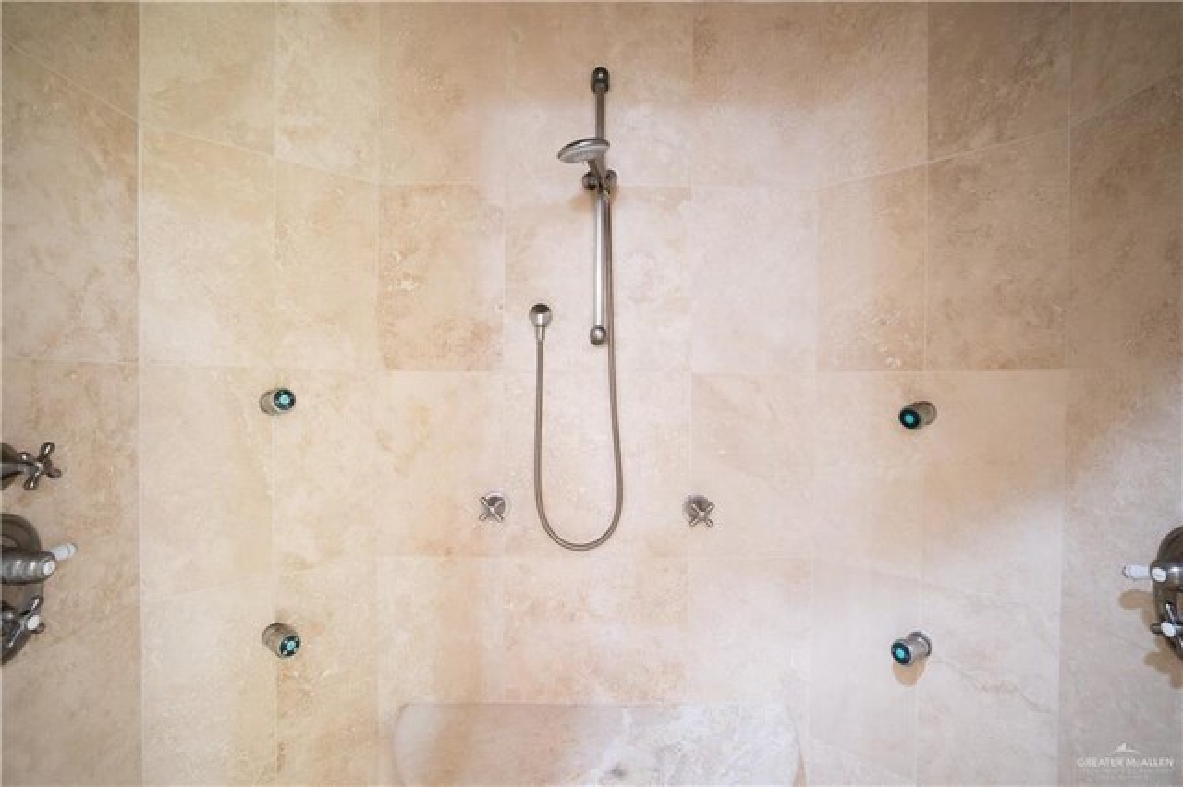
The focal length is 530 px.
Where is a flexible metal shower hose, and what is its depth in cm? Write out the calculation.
Pixel: (616, 423)
Edge pixels: (572, 549), (605, 194)
Span in pixels = √((605 - 572)² + (549 - 194)²) = 357 px
Physical span ≈ 78.0 cm
Distance = focal length · physical span / span in pixels = 530 · 78.0 / 357 = 115.8 cm
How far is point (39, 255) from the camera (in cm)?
78.8
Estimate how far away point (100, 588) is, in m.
0.872
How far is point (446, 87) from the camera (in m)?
1.181
